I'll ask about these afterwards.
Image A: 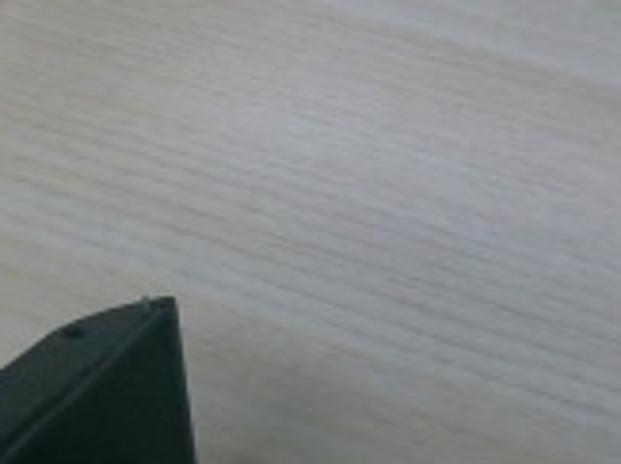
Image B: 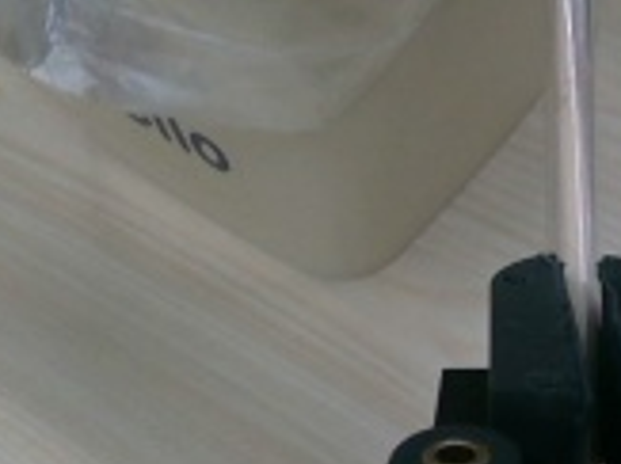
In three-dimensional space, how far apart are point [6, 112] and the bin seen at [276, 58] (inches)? Roughly 7.3 in.
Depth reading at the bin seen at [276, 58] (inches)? The depth is 7.5 in.
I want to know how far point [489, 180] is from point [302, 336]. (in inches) That's roughly 3.5 in.
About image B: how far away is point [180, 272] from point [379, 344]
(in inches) I get 2.8 in.
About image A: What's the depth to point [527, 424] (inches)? That's 3.8 in.
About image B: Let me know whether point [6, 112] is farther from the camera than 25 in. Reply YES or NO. NO
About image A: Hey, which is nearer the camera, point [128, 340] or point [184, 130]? Point [128, 340] is closer to the camera.
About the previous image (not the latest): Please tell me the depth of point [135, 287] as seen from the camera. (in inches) It's 4.7 in away.
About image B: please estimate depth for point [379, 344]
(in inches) Roughly 10.5 in from the viewpoint.
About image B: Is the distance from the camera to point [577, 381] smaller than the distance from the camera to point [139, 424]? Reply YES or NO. YES
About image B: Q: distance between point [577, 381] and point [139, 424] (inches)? It's about 8.2 in.
